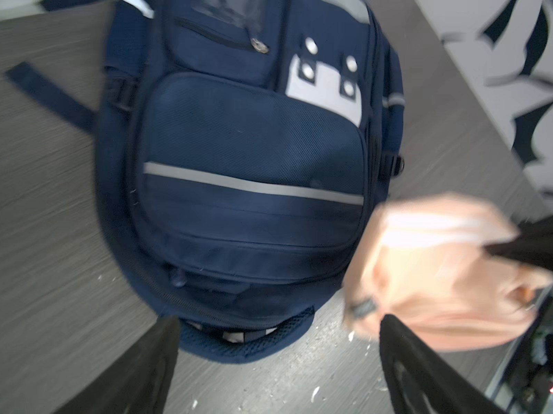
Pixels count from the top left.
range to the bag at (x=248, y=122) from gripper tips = 0.20 m.
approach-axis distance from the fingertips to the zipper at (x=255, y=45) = 0.26 m.
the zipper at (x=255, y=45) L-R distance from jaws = Left: 0.02 m.
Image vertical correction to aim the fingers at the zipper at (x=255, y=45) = Up.
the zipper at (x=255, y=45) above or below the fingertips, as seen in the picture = Above.
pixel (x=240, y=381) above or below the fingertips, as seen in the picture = Below.
